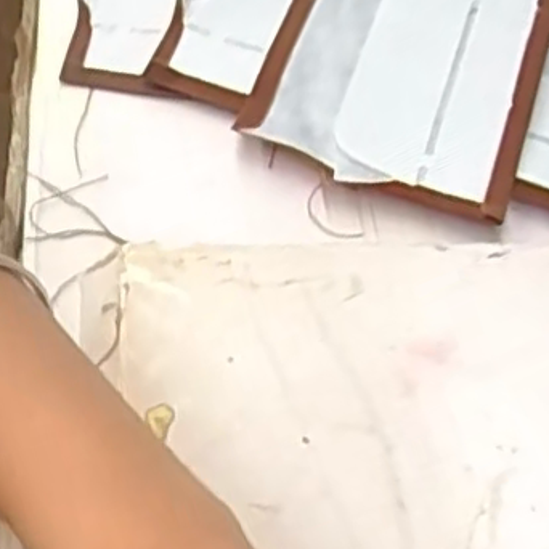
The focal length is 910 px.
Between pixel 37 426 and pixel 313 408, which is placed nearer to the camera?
pixel 37 426

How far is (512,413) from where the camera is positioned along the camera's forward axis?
0.297m

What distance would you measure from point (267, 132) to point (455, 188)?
0.246ft

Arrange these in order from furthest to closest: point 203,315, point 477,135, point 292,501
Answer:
point 477,135, point 203,315, point 292,501

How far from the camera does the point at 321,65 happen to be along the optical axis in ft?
1.285

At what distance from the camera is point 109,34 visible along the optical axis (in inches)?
15.76

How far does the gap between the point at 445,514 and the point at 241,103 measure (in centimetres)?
18.7

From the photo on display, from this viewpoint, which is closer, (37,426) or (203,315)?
(37,426)

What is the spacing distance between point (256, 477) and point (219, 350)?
4.4cm

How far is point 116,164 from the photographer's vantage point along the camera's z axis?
0.361m

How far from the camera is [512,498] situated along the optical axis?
0.279 m

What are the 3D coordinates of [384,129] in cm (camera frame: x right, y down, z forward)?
(4.1, -5.5, 37.6)

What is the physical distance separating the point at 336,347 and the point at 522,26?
0.190 meters

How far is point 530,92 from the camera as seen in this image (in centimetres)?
39.9

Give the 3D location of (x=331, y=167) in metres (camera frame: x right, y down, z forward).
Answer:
(0.021, -0.040, 0.366)

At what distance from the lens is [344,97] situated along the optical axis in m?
0.384

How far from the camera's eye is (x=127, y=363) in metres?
0.281

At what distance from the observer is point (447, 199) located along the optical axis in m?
0.366

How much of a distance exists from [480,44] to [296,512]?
0.231 meters

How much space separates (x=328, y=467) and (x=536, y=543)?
63 mm

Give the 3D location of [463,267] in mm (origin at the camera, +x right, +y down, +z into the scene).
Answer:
(63, -1, 328)

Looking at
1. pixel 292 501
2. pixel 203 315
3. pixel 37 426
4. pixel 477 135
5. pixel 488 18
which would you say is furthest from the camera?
pixel 488 18

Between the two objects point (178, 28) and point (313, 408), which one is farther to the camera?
point (178, 28)
